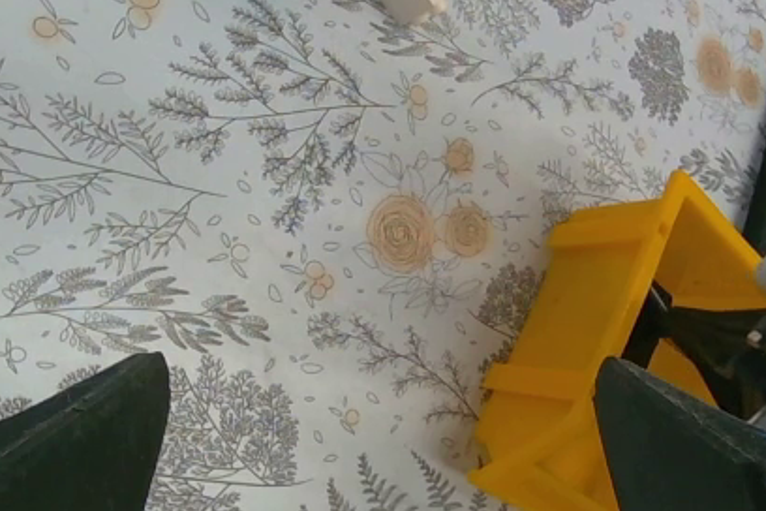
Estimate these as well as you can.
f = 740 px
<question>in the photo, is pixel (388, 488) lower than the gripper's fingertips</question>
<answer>yes</answer>
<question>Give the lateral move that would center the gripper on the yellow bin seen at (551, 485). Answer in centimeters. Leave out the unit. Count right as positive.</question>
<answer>+8.0</answer>
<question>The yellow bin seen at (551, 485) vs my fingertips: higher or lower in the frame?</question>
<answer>lower</answer>
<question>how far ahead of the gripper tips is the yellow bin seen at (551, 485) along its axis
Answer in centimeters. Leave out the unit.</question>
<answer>7.2</answer>
